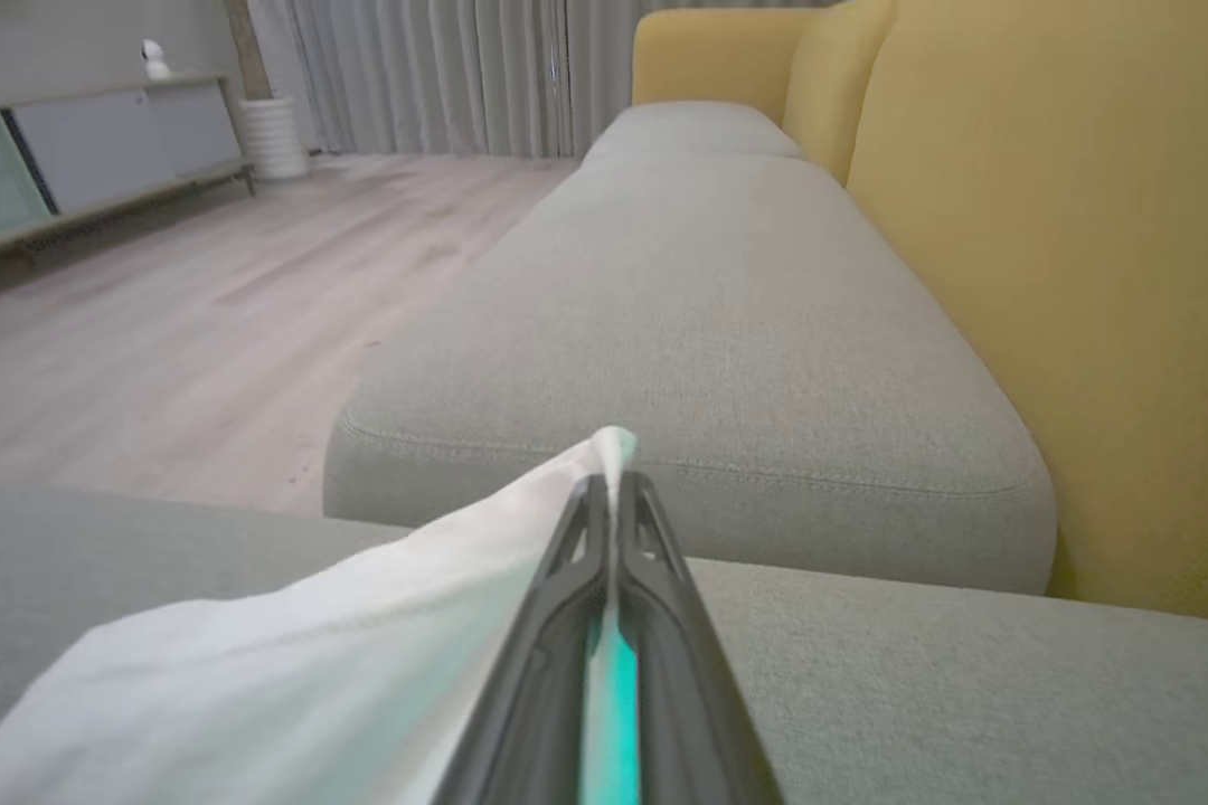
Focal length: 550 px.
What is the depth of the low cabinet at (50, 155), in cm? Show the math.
True size ≈ 36.5 cm
Endpoints: (35, 100), (69, 224)
Size in pixels = √((69 − 35)² + (224 − 100)²) = 129 px
Distance from the camera = focal length × true size / size in pixels = 550 × 36.5 / 129 = 155.6 cm
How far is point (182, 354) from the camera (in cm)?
124.4
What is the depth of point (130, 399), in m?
1.090
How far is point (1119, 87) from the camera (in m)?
0.391
